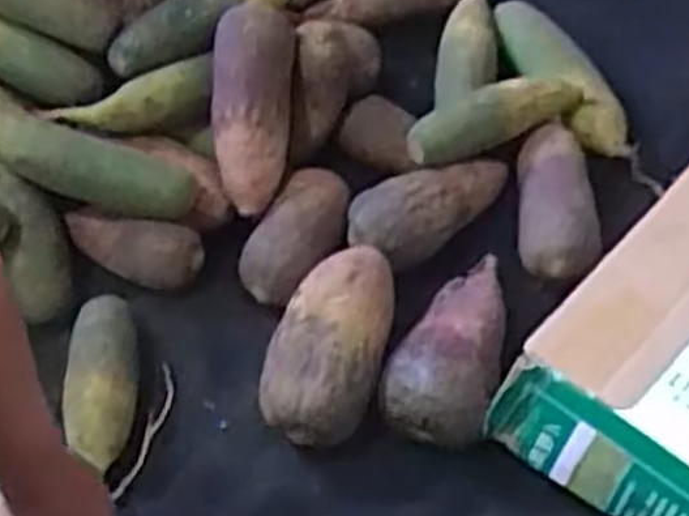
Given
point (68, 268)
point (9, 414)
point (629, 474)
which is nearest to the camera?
point (9, 414)

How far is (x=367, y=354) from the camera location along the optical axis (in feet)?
2.616

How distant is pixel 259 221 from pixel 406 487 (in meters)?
0.245

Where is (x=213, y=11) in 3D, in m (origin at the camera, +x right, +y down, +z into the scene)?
(-0.111, -0.209, 0.866)

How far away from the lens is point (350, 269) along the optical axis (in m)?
0.821

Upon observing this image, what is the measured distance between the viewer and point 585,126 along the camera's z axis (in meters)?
0.930

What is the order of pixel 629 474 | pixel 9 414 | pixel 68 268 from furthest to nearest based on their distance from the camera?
pixel 68 268 > pixel 629 474 > pixel 9 414

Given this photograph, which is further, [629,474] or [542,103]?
[542,103]

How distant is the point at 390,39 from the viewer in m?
1.023

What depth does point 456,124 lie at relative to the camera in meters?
0.897

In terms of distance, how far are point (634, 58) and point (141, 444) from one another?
63.5 cm

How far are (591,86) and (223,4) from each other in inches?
13.56

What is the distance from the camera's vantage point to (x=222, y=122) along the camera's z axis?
2.759 ft

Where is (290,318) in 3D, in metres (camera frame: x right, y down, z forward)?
(-0.042, 0.046, 0.806)

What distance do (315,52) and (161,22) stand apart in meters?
0.133

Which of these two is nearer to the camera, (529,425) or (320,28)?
(529,425)

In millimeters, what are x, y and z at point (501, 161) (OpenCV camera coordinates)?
(137, -84, 904)

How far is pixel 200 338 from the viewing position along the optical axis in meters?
0.852

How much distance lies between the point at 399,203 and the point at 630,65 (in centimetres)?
36.2

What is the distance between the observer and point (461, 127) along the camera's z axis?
0.899 meters

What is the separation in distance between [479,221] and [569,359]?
172 mm

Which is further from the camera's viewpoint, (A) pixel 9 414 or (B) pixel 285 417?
(B) pixel 285 417

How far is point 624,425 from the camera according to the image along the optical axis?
0.759 metres
